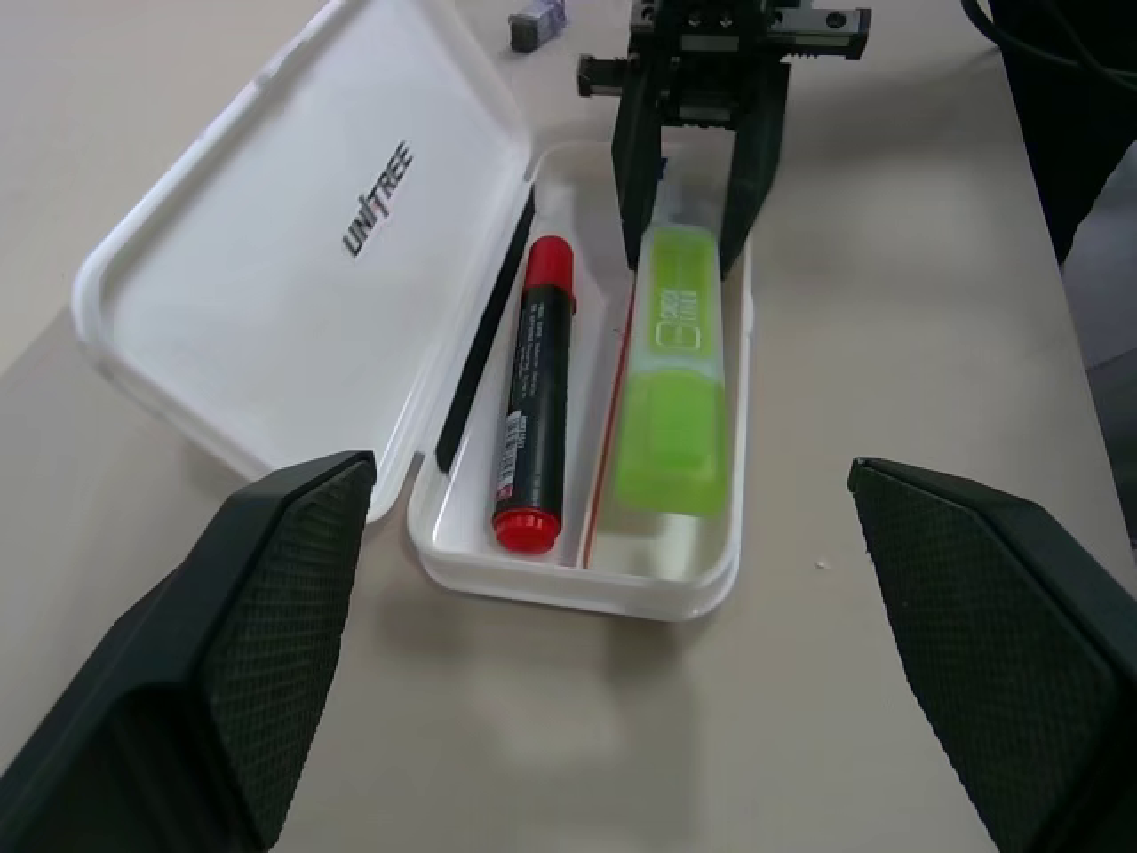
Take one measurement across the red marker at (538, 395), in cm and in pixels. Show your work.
Physical size ≈ 1.8 cm
Opposite edges: (510, 394), (567, 397)
Size in the image = √((567 − 510)² + (397 − 394)²) = 57 px
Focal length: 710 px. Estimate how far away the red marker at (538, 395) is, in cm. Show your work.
Depth = focal length × physical size / size in the image = 710 × 1.8 / 57 = 22.4 cm
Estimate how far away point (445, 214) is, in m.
0.26
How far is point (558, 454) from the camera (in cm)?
21.3
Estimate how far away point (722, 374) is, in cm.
19.5
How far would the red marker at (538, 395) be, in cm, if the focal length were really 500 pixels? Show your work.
Depth = focal length × physical size / size in the image = 500 × 1.8 / 57 = 15.8 cm
